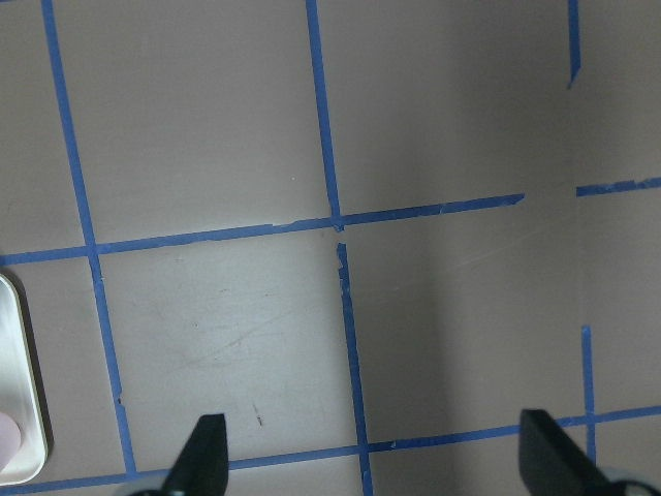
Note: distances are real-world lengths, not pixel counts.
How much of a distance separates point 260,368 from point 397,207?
0.693ft

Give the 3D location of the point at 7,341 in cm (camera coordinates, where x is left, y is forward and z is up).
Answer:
(32.2, 46.8, -9.1)

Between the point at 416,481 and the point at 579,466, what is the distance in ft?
1.493

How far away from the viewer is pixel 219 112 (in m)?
0.447

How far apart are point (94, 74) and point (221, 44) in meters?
0.118

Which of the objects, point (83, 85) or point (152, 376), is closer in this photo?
point (83, 85)

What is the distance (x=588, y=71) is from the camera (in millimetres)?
454

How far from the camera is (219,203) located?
460 millimetres

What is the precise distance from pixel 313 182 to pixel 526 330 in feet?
0.862

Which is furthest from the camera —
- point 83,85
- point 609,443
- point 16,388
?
point 609,443

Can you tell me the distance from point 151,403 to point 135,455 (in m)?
0.060

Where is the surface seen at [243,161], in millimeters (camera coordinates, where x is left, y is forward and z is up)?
(90, 455, 81)

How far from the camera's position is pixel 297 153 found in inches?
17.95

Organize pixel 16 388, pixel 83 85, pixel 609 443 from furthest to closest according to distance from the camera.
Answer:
pixel 609 443 → pixel 16 388 → pixel 83 85

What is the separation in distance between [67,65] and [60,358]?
0.279 m

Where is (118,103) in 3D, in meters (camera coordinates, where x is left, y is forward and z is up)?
(0.202, 0.442, 0.131)

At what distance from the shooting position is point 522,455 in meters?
0.131

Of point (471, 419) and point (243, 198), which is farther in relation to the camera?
point (471, 419)

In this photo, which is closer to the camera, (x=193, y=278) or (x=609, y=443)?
(x=193, y=278)

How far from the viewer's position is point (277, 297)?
1.565 ft

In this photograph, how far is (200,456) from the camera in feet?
0.368

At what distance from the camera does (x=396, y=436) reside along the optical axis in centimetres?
50.5

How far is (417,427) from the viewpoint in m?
0.505
